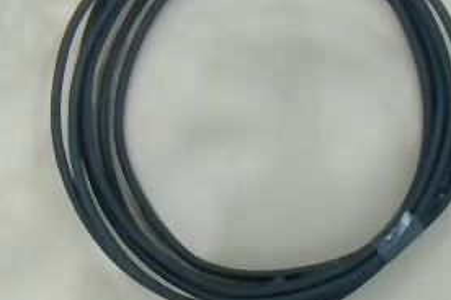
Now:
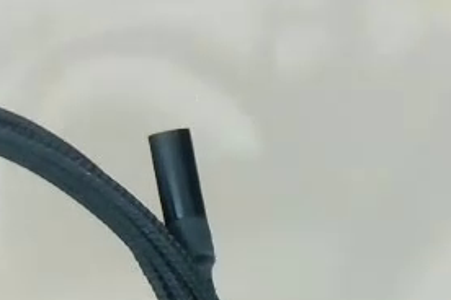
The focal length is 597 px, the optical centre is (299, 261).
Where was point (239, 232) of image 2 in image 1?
out of view
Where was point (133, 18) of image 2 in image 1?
[177, 203]
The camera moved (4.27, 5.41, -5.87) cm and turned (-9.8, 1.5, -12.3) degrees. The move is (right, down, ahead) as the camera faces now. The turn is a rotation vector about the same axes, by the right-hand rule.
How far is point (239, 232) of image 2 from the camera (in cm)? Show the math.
Same point in image 1: out of view, so can't triangulate
Depth ≈ 33.3 cm
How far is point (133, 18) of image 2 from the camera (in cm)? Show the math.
Same point in image 1: (177, 203)
Lens distortion: too large to triangulate
Depth ≈ 29.1 cm
